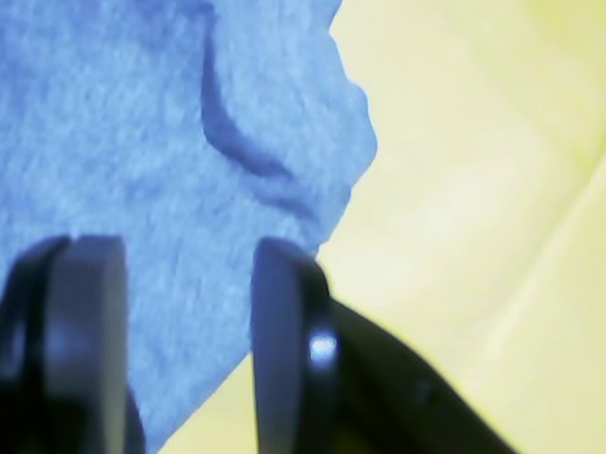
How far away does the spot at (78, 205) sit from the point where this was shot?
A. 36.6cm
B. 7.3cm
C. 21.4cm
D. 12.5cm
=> C
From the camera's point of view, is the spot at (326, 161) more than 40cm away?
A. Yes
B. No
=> B
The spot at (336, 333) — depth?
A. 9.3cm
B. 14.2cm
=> A
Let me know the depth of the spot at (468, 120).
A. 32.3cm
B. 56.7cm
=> A
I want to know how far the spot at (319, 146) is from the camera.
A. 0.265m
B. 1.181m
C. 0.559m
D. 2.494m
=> A
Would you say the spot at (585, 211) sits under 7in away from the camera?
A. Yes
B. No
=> B
